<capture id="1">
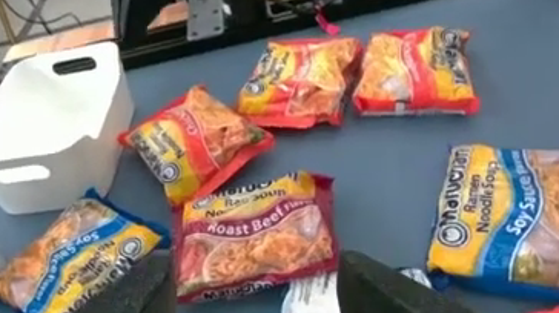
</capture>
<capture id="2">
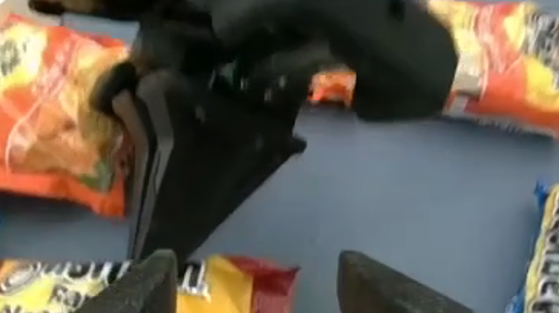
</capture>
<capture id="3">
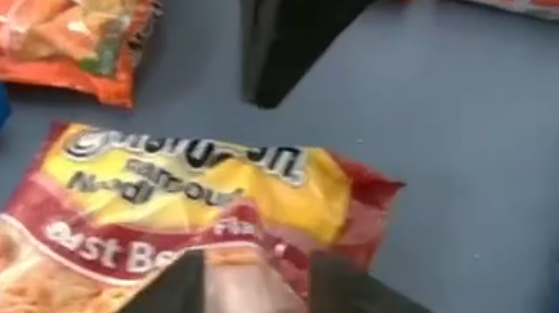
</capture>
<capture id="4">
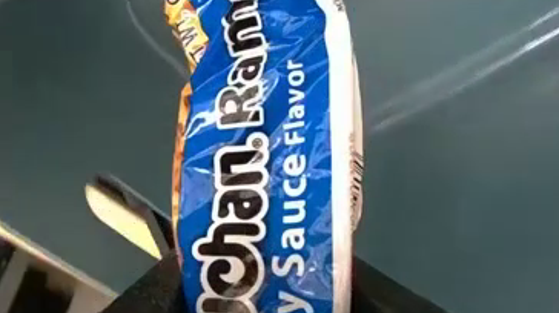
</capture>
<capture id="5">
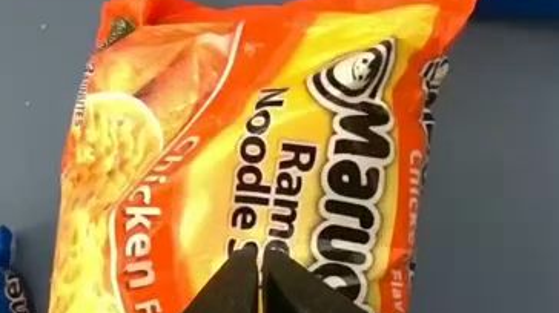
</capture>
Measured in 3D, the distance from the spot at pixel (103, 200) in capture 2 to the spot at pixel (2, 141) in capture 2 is 5.7 cm.
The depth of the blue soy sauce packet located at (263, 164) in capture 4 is 7.7 cm.
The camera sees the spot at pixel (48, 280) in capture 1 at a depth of 38.4 cm.
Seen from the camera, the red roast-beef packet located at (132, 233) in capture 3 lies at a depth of 14.6 cm.
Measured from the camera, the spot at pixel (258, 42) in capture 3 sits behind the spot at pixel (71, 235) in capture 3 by 2.5 cm.
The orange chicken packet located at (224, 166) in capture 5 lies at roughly 12.2 cm from the camera.
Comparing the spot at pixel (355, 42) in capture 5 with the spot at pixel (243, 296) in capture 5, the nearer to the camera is the spot at pixel (243, 296) in capture 5.
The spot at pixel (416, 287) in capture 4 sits 22.0 cm from the camera.
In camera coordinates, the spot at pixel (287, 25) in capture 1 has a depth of 68.5 cm.
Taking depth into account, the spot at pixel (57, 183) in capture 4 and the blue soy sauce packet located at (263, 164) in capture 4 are 10.3 cm apart.
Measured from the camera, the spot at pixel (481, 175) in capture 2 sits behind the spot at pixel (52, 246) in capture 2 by 6.2 cm.
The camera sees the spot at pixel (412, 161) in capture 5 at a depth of 12.3 cm.
